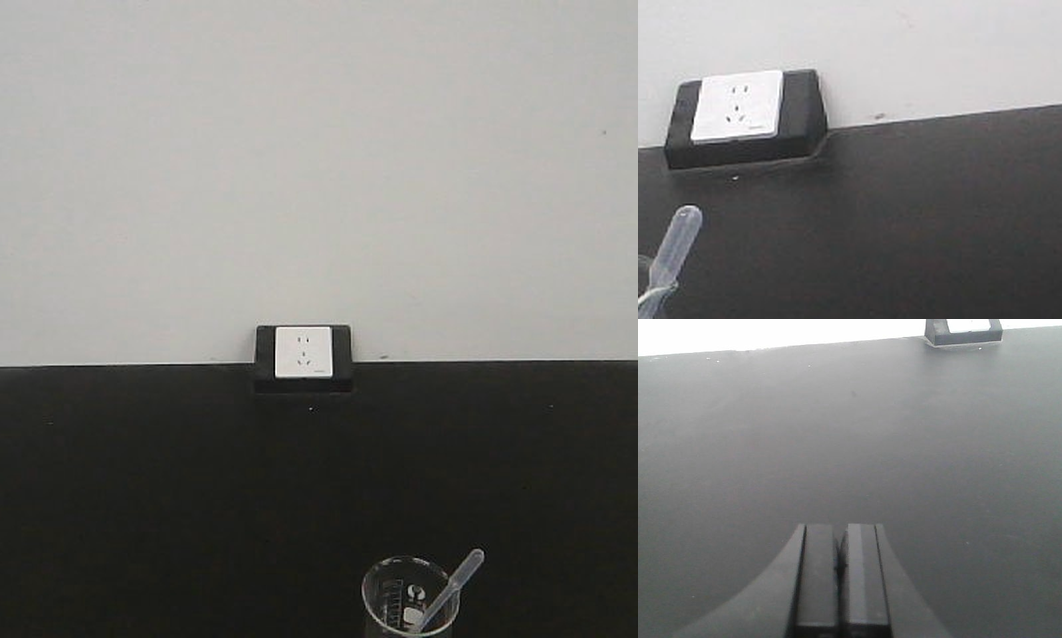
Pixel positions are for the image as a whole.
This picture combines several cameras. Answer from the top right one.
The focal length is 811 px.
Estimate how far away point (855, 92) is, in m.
0.87
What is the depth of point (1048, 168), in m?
0.69
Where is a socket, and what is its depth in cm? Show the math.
Location: (745, 115)
Opposite edges: (670, 125), (824, 110)
Span in pixels = √((824 - 670)² + (125 - 110)²) = 155 px
Physical span ≈ 15.2 cm
Depth = focal length × physical span / span in pixels = 811 × 15.2 / 155 = 79.5 cm
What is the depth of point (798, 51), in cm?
85.1
